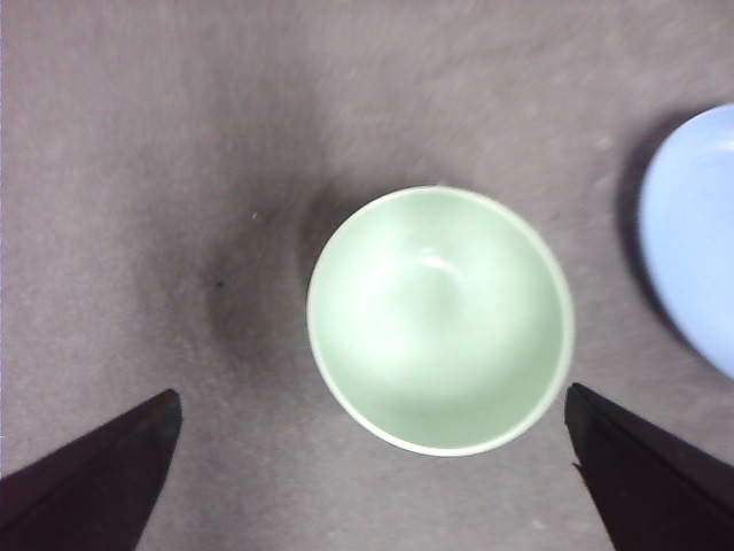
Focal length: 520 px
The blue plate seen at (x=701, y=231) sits 31.9 cm from the gripper's fingertips.
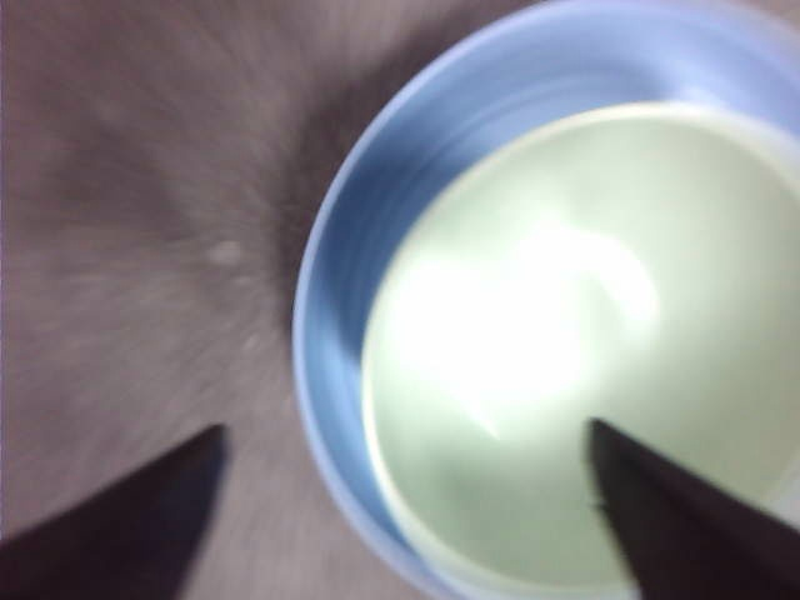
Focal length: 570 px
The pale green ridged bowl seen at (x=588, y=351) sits 9.9 cm from the gripper's fingertips.
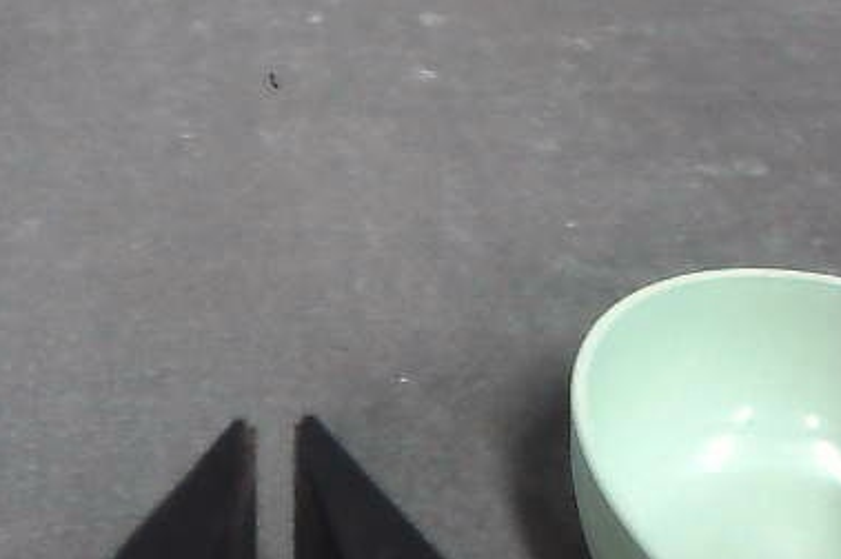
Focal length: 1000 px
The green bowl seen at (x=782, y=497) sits 20.6 cm from the gripper's fingertips.
